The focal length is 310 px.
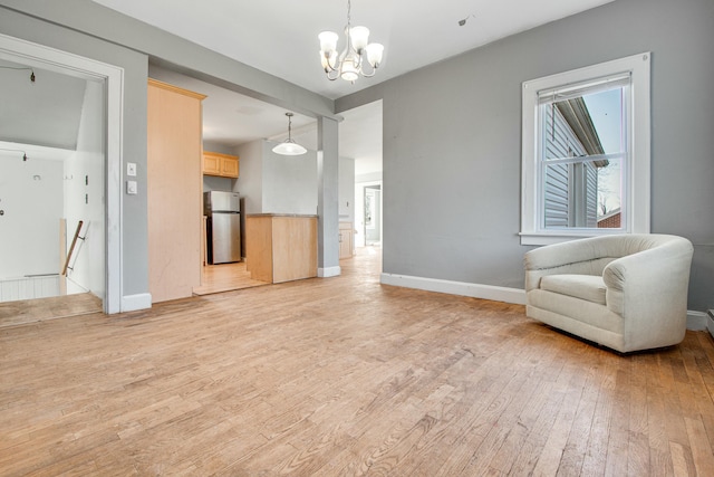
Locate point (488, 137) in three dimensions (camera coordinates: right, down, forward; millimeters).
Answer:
(1462, -1120, 3486)

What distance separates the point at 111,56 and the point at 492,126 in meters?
3.83

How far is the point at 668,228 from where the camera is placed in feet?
8.33

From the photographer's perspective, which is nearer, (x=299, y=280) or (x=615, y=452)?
(x=615, y=452)

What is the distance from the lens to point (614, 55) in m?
2.77

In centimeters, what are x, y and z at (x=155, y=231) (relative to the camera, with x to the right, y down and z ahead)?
(-216, -7, 335)

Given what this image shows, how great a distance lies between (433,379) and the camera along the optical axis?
1660 mm

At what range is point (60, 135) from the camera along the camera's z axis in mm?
5242

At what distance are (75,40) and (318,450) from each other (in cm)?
371

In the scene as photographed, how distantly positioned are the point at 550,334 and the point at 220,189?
7142mm

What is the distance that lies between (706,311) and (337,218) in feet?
13.8

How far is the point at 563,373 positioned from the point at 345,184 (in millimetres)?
7493

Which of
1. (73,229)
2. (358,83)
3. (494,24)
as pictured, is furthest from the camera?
(73,229)

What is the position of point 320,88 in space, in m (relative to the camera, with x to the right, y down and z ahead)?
(-0.54, -2.22, 4.64)

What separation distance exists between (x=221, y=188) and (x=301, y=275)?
152 inches

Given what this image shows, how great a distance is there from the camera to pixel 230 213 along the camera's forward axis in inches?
274

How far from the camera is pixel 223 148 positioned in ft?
24.0

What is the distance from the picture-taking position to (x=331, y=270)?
5098mm

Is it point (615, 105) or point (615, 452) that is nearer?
point (615, 452)

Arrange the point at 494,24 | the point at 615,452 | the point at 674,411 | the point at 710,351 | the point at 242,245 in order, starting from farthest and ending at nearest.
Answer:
1. the point at 242,245
2. the point at 494,24
3. the point at 710,351
4. the point at 674,411
5. the point at 615,452

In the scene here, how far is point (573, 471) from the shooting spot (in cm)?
102

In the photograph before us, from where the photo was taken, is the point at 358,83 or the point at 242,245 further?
the point at 242,245

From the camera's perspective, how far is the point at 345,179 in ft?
28.6
